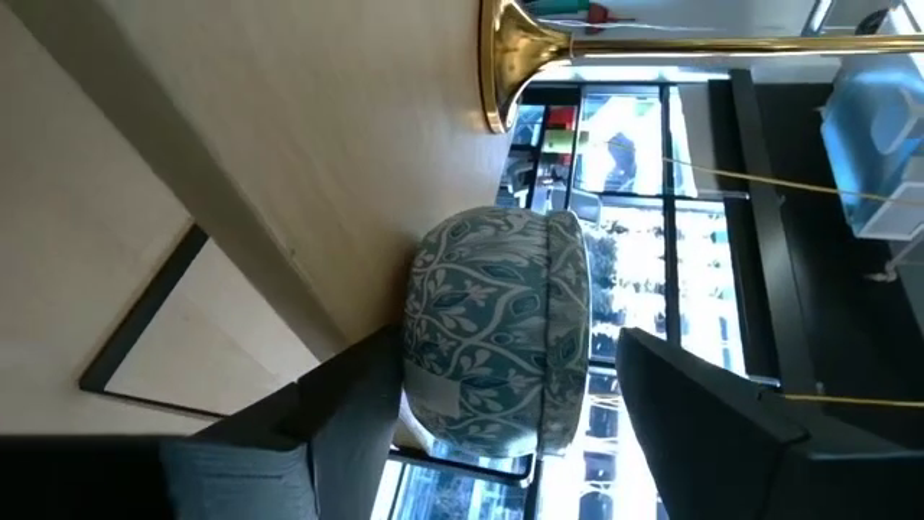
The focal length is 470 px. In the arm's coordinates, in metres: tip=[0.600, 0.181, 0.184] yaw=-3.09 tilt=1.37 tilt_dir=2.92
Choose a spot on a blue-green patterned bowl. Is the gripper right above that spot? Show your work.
Blue-green patterned bowl: pixel (498, 325)
Spot straight below the gripper: left of the picture
Offset right in the picture: about -0.009 m (measured parallel to the ground, though from here the point appears right of the landing spot)
Offset up in the picture: about 0.014 m
Picture right, in the arm's axes = (cos(yaw), sin(yaw)) = (cos(-3.09), sin(-3.09)) = (-0.999, -0.052)
Picture up, in the arm's axes = (-sin(yaw), cos(yaw)) = (0.052, -0.999)
Move = offset right * picture right + offset up * picture up = -0.009 * (-0.999, -0.052) + 0.014 * (0.052, -0.999) = (0.010, -0.014) m
New position = tip + move = (0.600, 0.181) + (0.010, -0.014) = (0.610, 0.167) m
Distance to move = sqrt(0.010^2 + (-0.014)^2) = 0.017 m
Lined up (within 0.02 m)? 0.017 < 0.02, so yes
